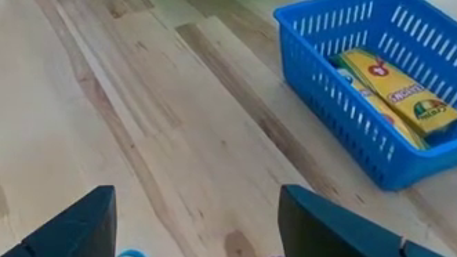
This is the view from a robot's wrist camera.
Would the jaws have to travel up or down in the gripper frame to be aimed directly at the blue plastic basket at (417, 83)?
Down.
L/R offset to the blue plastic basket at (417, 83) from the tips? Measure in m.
0.176 m to the right.
